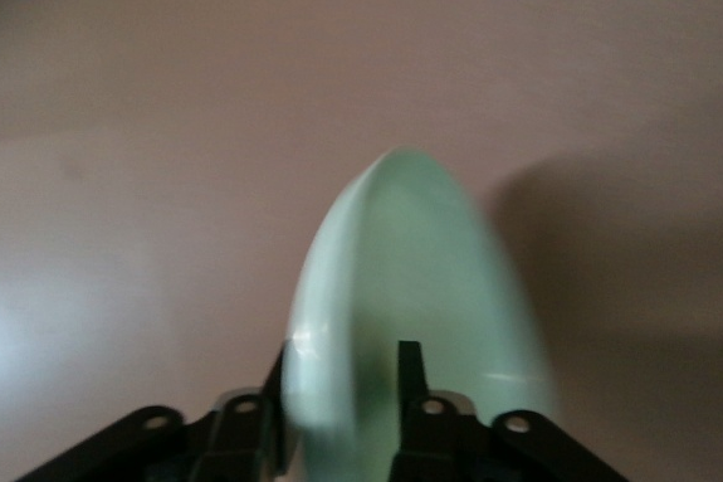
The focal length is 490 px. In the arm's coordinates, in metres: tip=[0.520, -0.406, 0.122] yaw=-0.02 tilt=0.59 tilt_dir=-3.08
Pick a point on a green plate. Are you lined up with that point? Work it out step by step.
Green plate: at (408, 295)
Going straight down, the gripper lands at: (408, 327)
Gap right in the picture ~ -0.001 m
Gap up in the picture ~ 0.013 m
Picture right, in the arm's axes = (cos(yaw), sin(yaw)) = (cos(-0.02), sin(-0.02)) = (1.000, -0.020)
Picture up, in the arm's axes = (-sin(yaw), cos(yaw)) = (0.020, 1.000)
Move = gap right * picture right + gap up * picture up = -0.001 * (1.000, -0.020) + 0.013 * (0.020, 1.000) = (-0.001, 0.013) m
New position = tip + move = (0.520, -0.406) + (-0.001, 0.013) = (0.519, -0.393) m
Distance to move = sqrt((-0.001)**2 + 0.013**2) = 0.013 m
Lined up (within 0.02 m)? 0.013 < 0.02, so yes
